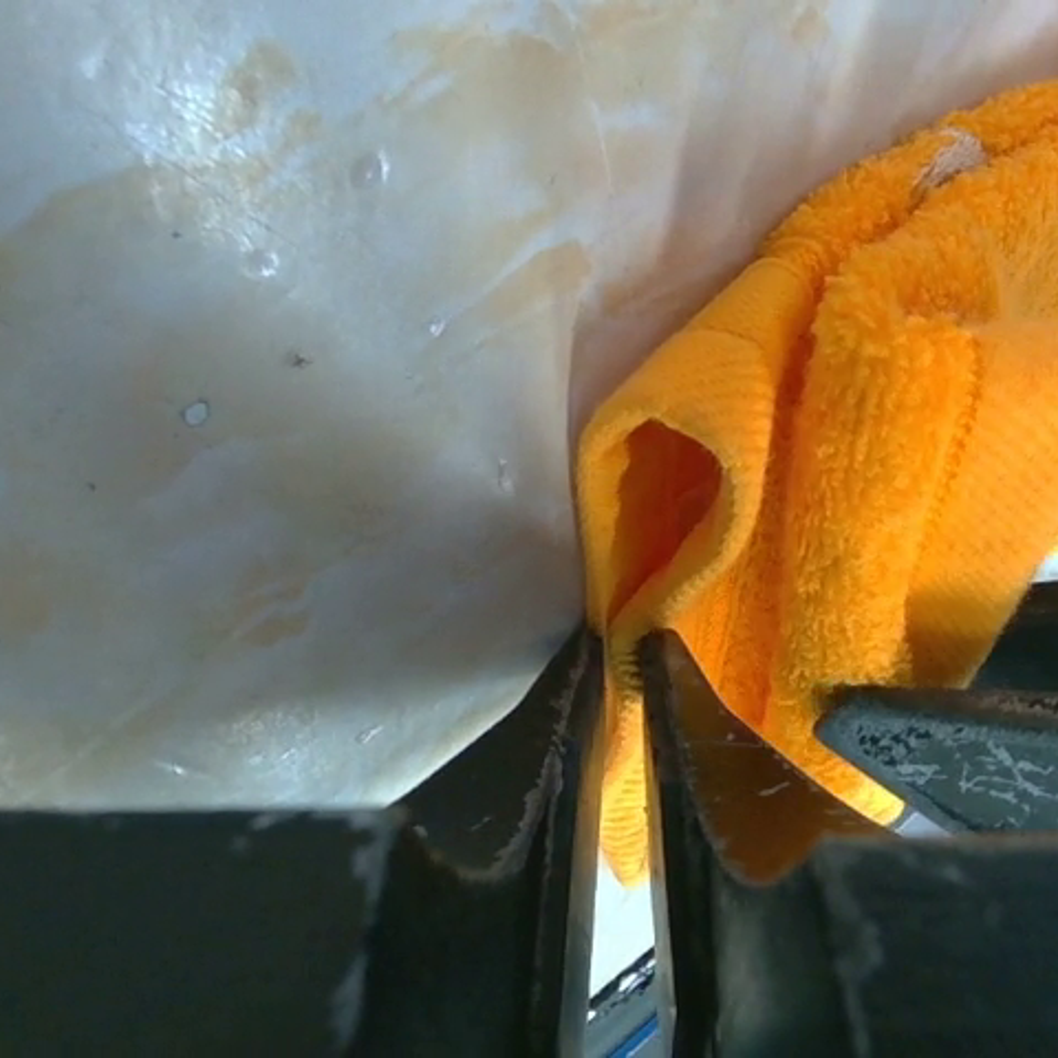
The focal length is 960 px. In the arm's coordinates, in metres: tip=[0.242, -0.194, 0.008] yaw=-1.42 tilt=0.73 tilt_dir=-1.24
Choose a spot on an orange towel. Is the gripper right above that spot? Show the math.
Orange towel: at (990, 342)
Spot straight below the gripper: (599, 634)
Gap right in the image ~ 0.025 m
Gap up in the image ~ 0.061 m
Image right, in the arm's axes = (cos(yaw), sin(yaw)) = (cos(-1.42), sin(-1.42)) = (0.150, -0.989)
Image up, in the arm's axes = (-sin(yaw), cos(yaw)) = (0.989, 0.150)
Move = gap right * image right + gap up * image up = 0.025 * (0.150, -0.989) + 0.061 * (0.989, 0.150) = (0.064, -0.016) m
New position = tip + move = (0.242, -0.194) + (0.064, -0.016) = (0.306, -0.210) m
Length of the move = sqrt(0.064**2 + (-0.016)**2) = 0.066 m
Lined up (within 0.02 m)? 0.066 >= 0.02, so no
